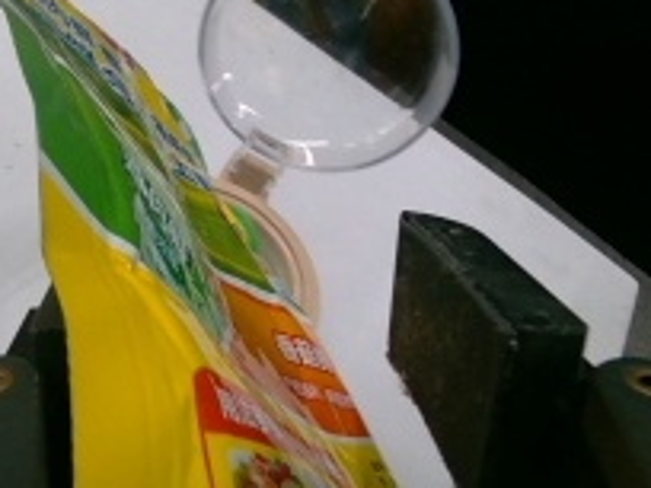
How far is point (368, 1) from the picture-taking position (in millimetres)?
218

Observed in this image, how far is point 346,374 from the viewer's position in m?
0.340

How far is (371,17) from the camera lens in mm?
222

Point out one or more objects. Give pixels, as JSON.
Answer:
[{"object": "bag", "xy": [231, 416]}]

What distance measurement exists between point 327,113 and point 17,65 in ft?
0.666

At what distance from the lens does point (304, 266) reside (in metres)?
0.241

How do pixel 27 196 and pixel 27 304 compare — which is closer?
pixel 27 304

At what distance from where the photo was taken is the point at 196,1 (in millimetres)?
450

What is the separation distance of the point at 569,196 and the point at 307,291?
3.719ft

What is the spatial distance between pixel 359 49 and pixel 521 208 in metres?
0.275

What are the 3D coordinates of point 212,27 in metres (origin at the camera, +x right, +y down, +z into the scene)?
(-0.036, -0.069, 0.218)

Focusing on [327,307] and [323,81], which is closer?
[323,81]

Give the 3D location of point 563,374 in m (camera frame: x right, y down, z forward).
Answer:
(0.026, 0.014, 0.081)

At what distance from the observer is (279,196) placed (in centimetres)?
38.5

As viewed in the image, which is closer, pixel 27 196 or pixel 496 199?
pixel 27 196

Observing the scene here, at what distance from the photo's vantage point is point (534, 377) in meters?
0.081

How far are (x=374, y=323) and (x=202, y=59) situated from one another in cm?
18.8

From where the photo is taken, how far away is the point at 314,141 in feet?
0.791
